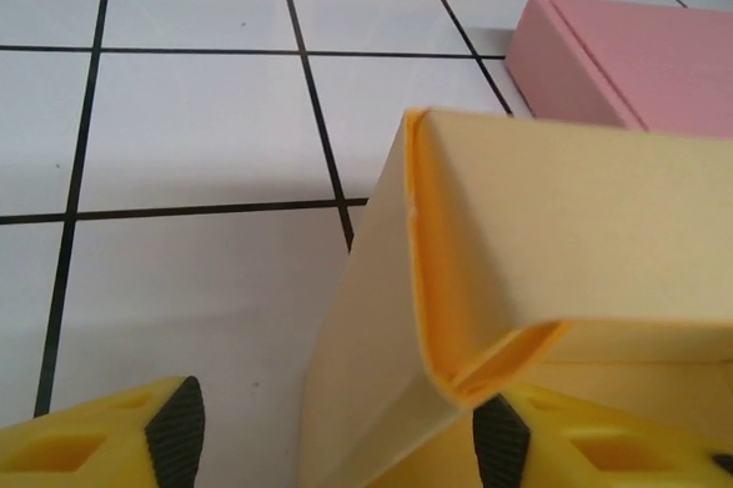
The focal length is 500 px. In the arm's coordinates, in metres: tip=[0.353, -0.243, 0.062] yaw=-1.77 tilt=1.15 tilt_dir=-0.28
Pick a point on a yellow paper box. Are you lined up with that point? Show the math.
Yellow paper box: pixel (548, 255)
Spot straight below the gripper: (338, 401)
Gap right in the picture ≈ 0.015 m
Gap up in the picture ≈ 0.000 m
Picture right, in the arm's axes = (cos(yaw), sin(yaw)) = (cos(-1.77), sin(-1.77)) = (-0.198, -0.980)
Picture up, in the arm's axes = (-sin(yaw), cos(yaw)) = (0.980, -0.198)
Move = gap right · picture right + gap up · picture up = 0.015 · (-0.198, -0.980) + 0.000 · (0.980, -0.198) = (-0.003, -0.015) m
Target = tip + move = (0.353, -0.243) + (-0.003, -0.015) = (0.350, -0.258) m
Length of the move = √((-0.003)² + (-0.015)²) = 0.015 m
Lined up (within 0.02 m)? 0.015 < 0.02, so yes
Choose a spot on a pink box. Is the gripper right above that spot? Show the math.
Pink box: pixel (648, 68)
Spot straight below the gripper: (338, 401)
Gap right in the picture ≈ 0.142 m
Gap up in the picture ≈ 0.158 m
Picture right, in the arm's axes = (cos(yaw), sin(yaw)) = (cos(-1.77), sin(-1.77)) = (-0.198, -0.980)
Picture up, in the arm's axes = (-sin(yaw), cos(yaw)) = (0.980, -0.198)
Move = gap right · picture right + gap up · picture up = 0.142 · (-0.198, -0.980) + 0.158 · (0.980, -0.198) = (0.127, -0.170) m
Target = tip + move = (0.353, -0.243) + (0.127, -0.170) = (0.480, -0.413) m
Length of the move = √(0.127² + (-0.170)²) = 0.212 m
Lined up (within 0.02 m)? 0.212 ≥ 0.02, so no
